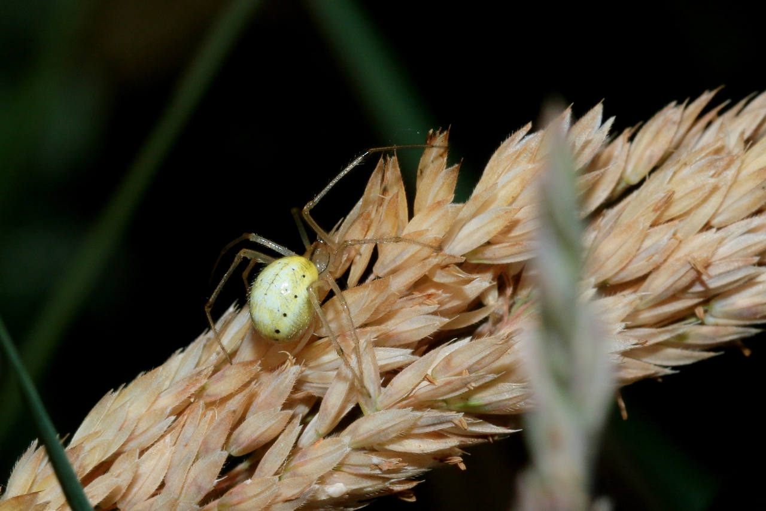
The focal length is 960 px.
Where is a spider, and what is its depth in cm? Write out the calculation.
Pixel: (297, 276)
Edges: (225, 355), (423, 145)
Apparent span = √((423 - 225)² + (355 - 145)²) = 289 px
Physical span ≈ 1.3 cm
Distance from the camera = focal length · physical span / apparent span = 960 · 1.3 / 289 = 4.3 cm
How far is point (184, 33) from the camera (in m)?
0.068
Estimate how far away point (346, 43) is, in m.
0.050
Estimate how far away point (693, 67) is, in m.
0.058
